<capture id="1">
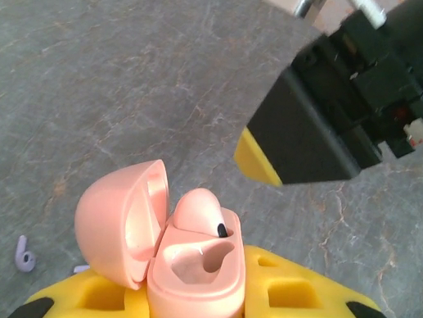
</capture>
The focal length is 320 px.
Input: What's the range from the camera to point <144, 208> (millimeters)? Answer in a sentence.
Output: The distance from the camera to point <144, 208> comes out to 74 mm.
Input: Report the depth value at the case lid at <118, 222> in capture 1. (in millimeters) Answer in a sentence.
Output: The depth of the case lid at <118, 222> in capture 1 is 62 mm.
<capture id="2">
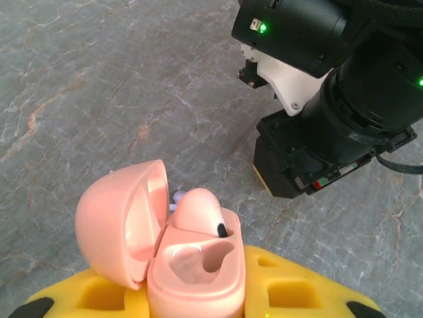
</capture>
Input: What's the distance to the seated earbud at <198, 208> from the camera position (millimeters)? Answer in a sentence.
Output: The camera sees the seated earbud at <198, 208> at a depth of 82 mm.
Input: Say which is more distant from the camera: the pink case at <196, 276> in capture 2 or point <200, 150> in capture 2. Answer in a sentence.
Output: Depth comparison of the pink case at <196, 276> in capture 2 and point <200, 150> in capture 2: the farther is point <200, 150> in capture 2.
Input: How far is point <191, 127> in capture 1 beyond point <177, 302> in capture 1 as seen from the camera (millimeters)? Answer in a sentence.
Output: Taking point <177, 302> in capture 1 as the reference, point <191, 127> in capture 1 is farther away by 340 mm.
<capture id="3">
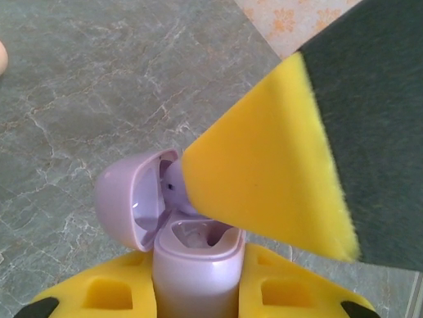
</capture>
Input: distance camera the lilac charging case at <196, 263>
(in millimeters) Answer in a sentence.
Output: From the lens, the lilac charging case at <196, 263> is about 64 mm away.
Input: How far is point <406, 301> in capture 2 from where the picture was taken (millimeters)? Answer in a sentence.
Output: Point <406, 301> in capture 2 has a depth from the camera of 307 mm.
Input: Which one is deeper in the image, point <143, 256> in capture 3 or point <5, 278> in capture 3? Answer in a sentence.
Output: When point <5, 278> in capture 3 and point <143, 256> in capture 3 are compared by camera distance, the farther is point <5, 278> in capture 3.
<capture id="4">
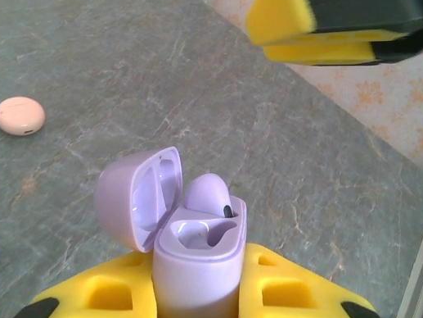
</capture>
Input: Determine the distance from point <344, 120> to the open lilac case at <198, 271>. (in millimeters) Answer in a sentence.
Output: Point <344, 120> and the open lilac case at <198, 271> are 628 mm apart.
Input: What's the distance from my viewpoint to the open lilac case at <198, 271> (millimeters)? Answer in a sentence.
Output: The open lilac case at <198, 271> is at a depth of 64 mm.
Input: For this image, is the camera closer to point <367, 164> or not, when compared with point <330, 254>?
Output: No.
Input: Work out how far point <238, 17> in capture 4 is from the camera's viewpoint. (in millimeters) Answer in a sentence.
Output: The camera is separated from point <238, 17> in capture 4 by 782 mm.
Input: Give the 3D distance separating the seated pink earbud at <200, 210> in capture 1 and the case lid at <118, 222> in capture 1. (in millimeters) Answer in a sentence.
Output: The direct distance between the seated pink earbud at <200, 210> in capture 1 and the case lid at <118, 222> in capture 1 works out to 25 mm.
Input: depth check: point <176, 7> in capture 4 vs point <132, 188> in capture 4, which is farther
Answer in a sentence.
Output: Between point <176, 7> in capture 4 and point <132, 188> in capture 4, the object deeper in the scene is point <176, 7> in capture 4.
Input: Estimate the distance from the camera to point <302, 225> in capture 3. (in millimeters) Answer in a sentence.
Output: Point <302, 225> in capture 3 appears at a camera distance of 54 mm.
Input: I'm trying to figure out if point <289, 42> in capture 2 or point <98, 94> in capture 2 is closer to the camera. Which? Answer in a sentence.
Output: Looking at point <289, 42> in capture 2 and point <98, 94> in capture 2, what sits nearer the lens is point <289, 42> in capture 2.
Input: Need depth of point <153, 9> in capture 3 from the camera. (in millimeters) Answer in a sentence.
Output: The depth of point <153, 9> in capture 3 is 451 mm.
